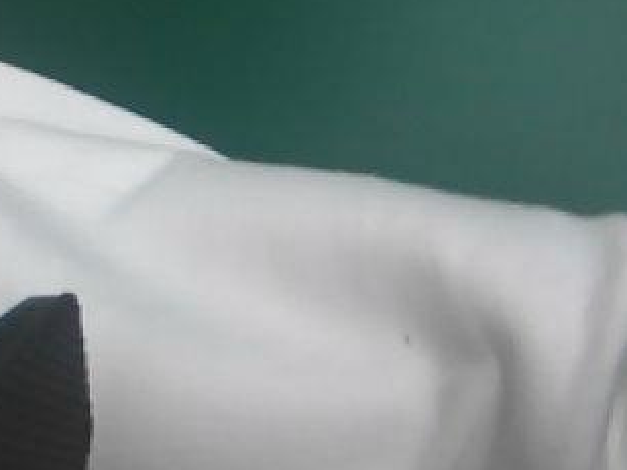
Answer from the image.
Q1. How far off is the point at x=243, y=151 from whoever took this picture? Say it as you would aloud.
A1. twenty centimetres

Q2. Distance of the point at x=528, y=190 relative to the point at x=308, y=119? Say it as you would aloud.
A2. five centimetres

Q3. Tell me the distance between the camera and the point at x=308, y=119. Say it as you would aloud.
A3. twenty centimetres

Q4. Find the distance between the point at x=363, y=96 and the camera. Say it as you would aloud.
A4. twenty centimetres

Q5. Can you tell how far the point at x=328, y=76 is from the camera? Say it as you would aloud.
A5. twenty centimetres

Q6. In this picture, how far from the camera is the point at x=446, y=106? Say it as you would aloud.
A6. nineteen centimetres

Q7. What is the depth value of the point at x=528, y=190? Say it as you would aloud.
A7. nineteen centimetres

